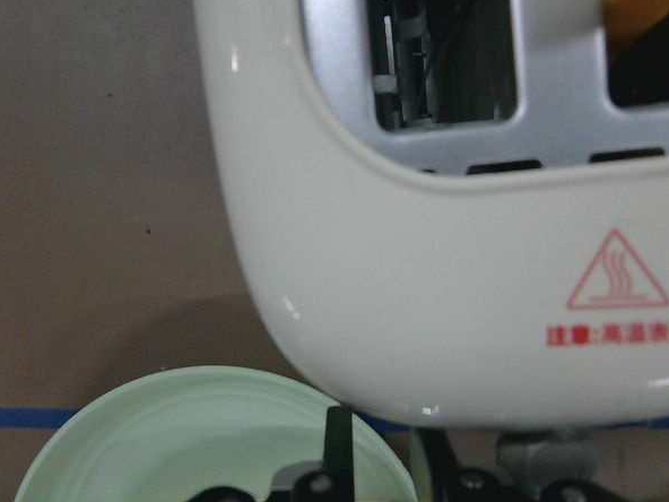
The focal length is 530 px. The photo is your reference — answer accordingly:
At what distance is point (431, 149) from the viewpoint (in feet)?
0.292

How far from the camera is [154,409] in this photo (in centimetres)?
24.4

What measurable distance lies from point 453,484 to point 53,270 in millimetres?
218

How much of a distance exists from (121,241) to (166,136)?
0.054 m

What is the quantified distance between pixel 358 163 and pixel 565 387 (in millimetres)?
51

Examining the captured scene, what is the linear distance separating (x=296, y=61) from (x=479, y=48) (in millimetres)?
48

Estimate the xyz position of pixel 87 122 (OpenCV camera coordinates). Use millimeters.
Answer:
(-116, -61, 249)

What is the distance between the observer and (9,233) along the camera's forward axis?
25.3 centimetres

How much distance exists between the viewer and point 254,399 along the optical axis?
0.798ft

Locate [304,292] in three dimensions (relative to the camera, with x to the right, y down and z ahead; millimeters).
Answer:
(-5, 7, 90)

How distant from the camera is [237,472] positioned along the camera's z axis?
0.251 metres

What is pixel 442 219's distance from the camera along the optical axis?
3.39 inches

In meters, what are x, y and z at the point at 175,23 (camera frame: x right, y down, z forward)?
(-0.074, -0.106, 0.246)

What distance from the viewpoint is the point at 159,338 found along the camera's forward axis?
0.253 meters

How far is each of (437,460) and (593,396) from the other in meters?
0.045

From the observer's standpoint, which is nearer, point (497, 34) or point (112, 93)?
point (497, 34)

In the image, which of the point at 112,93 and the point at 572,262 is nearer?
the point at 572,262

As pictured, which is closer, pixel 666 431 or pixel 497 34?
pixel 497 34

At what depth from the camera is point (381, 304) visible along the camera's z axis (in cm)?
8.8

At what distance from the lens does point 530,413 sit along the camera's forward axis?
9.1 cm
